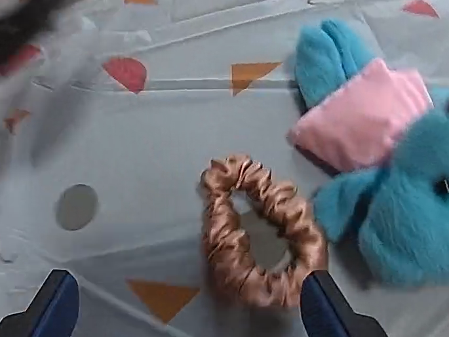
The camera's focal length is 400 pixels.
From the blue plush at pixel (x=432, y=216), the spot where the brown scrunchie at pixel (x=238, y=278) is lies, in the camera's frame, 64 millimetres to the left, 28 millimetres down and 38 millimetres forward.
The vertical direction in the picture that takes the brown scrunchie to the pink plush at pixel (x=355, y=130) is up.
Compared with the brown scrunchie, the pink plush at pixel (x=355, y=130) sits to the right in the photo.
